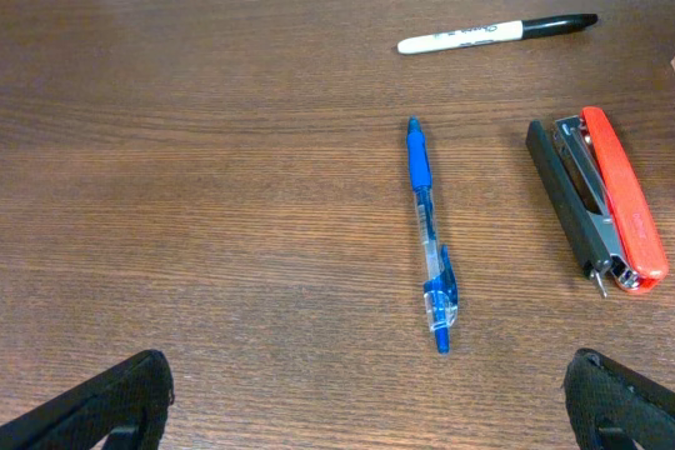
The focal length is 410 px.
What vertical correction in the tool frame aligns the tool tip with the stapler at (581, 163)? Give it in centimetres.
up by 1.0
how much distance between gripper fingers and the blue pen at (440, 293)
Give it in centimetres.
10.3
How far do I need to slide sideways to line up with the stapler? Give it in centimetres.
right by 10.7
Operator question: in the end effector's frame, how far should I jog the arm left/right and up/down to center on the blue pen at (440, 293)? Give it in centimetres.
right by 3.2; down by 4.1
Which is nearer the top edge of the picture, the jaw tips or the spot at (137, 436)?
the jaw tips
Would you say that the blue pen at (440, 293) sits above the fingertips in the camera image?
yes
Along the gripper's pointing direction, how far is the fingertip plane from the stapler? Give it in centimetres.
13.0
